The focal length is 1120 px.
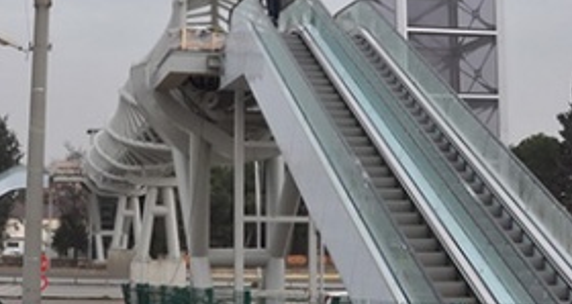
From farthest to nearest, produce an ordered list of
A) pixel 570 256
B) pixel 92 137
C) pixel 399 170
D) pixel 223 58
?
pixel 92 137 → pixel 223 58 → pixel 399 170 → pixel 570 256

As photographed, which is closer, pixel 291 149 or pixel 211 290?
pixel 211 290

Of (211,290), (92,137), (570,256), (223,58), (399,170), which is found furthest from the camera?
(92,137)

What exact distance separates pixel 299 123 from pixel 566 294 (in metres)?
7.01

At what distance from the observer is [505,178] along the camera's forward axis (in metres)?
17.3

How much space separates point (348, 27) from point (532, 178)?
35.0 ft

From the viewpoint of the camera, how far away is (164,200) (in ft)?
242

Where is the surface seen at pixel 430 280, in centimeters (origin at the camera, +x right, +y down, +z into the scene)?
(180, 161, 1413)

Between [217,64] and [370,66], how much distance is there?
28.7 feet

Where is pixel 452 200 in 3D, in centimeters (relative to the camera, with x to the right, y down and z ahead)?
(242, 71, 1644)

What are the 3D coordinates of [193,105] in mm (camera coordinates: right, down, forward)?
(-2836, -1433, 34190)

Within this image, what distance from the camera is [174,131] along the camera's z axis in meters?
35.8

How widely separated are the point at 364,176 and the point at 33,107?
13.5m

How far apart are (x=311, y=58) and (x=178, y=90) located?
31.5 ft

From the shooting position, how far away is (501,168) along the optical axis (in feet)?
57.6

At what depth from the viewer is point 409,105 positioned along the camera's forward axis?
21.4 metres

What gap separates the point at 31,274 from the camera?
26713 millimetres

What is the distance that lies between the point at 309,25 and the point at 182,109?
910 centimetres

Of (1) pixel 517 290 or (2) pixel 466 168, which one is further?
(2) pixel 466 168

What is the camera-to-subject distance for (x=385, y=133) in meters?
19.3

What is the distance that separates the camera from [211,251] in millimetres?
37613

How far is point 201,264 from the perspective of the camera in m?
34.0

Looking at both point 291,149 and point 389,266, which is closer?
point 389,266
